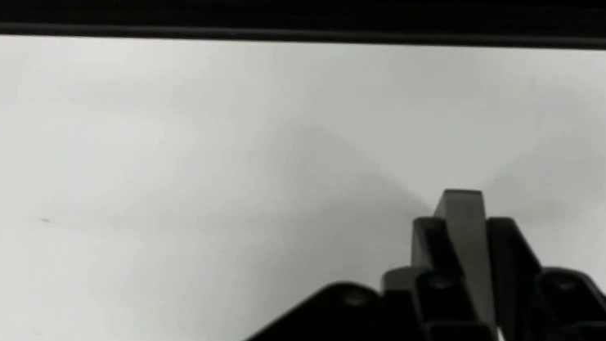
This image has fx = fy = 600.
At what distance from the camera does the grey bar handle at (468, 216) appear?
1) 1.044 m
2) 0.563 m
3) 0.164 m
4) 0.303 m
3

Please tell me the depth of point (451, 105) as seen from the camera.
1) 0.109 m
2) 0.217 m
2

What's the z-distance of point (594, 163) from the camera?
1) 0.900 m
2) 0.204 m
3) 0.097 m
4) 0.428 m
2

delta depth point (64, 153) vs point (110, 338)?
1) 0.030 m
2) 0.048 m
1

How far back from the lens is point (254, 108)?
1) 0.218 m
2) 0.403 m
1

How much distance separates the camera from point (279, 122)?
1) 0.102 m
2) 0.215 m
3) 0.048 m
2

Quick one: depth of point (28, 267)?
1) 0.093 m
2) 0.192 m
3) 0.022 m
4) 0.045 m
2

